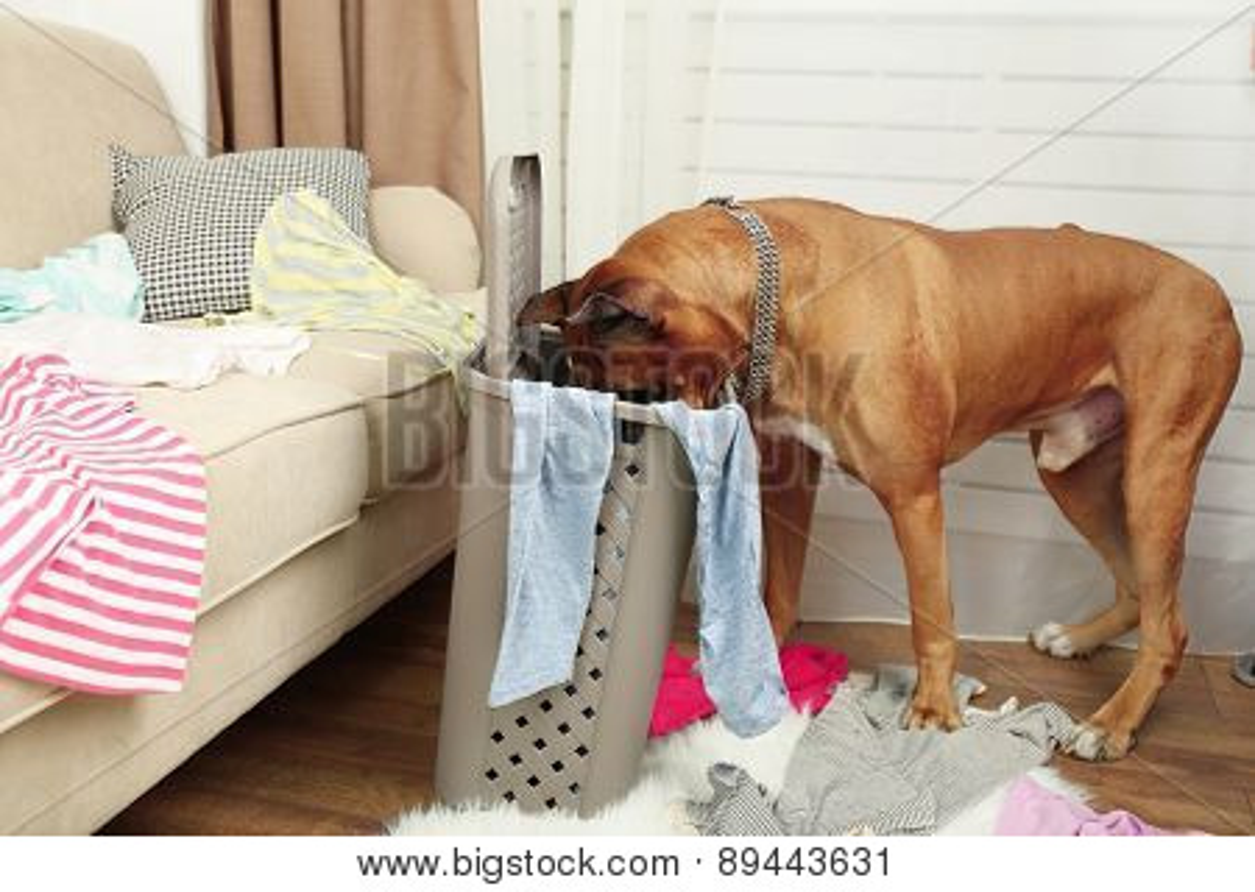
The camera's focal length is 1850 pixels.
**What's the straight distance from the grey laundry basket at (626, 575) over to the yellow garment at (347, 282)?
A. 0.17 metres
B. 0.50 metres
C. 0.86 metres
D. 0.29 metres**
C. 0.86 metres

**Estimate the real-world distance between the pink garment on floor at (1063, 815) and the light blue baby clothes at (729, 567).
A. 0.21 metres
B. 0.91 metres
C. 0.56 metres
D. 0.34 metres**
C. 0.56 metres

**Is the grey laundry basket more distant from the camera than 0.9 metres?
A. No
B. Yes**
B. Yes

